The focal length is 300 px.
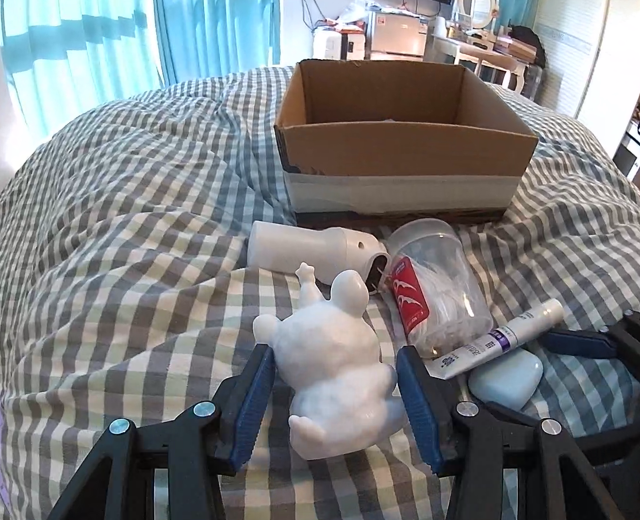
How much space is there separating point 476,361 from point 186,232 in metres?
0.21

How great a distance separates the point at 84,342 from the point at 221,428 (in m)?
0.10

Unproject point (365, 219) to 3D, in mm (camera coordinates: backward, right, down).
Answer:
(-265, 41, -37)

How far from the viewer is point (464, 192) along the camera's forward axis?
23.9cm

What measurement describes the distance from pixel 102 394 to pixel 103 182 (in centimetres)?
20.8

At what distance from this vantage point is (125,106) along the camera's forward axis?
0.39 metres

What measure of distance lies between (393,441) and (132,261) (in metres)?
0.17

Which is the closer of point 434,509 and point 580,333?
point 434,509

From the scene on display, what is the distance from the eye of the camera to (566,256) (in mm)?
195

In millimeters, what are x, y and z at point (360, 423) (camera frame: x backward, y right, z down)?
(-89, 13, 55)

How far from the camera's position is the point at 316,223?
0.27m

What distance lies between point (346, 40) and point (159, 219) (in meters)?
1.88

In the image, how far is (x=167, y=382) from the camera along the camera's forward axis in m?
0.10

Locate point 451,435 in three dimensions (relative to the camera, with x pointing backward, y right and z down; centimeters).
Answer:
(-6.3, 3.4, 4.6)

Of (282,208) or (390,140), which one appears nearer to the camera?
(390,140)

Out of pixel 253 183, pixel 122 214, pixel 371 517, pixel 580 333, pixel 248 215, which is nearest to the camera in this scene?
pixel 371 517

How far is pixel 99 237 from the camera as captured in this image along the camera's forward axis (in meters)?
0.17

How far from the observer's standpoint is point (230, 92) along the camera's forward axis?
45.3 centimetres

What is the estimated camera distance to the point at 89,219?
0.605 ft

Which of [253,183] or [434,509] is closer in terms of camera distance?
[434,509]

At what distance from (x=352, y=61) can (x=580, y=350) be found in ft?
1.22

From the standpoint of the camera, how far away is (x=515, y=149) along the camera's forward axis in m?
0.20

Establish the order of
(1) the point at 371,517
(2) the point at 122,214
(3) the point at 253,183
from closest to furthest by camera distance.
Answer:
(1) the point at 371,517
(2) the point at 122,214
(3) the point at 253,183
